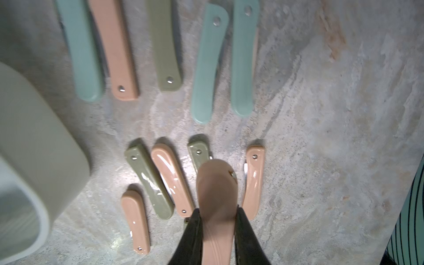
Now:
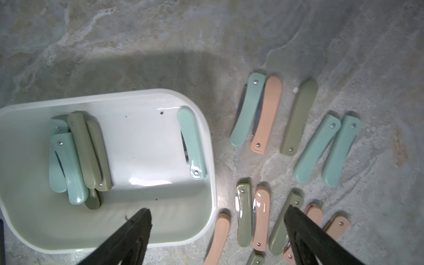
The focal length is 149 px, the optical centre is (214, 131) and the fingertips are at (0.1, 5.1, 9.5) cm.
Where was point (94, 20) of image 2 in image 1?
out of view
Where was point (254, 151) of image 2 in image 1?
[122, 100]
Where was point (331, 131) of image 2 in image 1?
[218, 32]
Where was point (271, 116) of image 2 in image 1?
[116, 36]
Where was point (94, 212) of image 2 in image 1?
out of view
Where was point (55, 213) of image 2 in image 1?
out of view
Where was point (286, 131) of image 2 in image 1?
[155, 55]
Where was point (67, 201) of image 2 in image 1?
out of view
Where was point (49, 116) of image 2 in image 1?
out of view
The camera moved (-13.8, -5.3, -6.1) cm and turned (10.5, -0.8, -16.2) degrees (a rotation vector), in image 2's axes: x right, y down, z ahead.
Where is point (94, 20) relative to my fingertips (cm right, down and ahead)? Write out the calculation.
Same point in image 1: out of view, so can't triangulate
Estimated depth ~ 19.1 cm
Right of the camera ~ -15.5 cm
Down from the camera ~ -13.2 cm
Offset = (right, down, depth) - fingertips = (-15.5, -13.2, 19.1) - (0.1, 5.1, 9.5) = (-15.6, -18.3, 9.6) cm
Between the fingers? no
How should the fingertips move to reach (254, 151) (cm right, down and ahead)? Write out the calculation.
Same point in image 1: (122, 100)
Lens distortion: small
With the camera's turn undone = (122, 100) rotated by (-10.5, 0.8, 16.2) degrees = (136, 105)
Shift in x = 136 - 254 = -118 px
Pixels from centre = 136 - 214 = -78 px
Depth = (focal length * move right - pixels from centre * move ahead) / shift = (149 * (-13.8) - (-78) * (-6.1)) / (-118) = (-2056.2 - 475.8) / (-118) = -2532 / (-118) = 21.5 cm
Right of the camera ~ 5.7 cm
Down from the camera ~ 2.7 cm
Offset = (right, down, depth) - fingertips = (5.7, 2.7, 21.5) - (0.1, 5.1, 9.5) = (5.6, -2.4, 12.0) cm
Between the fingers? no
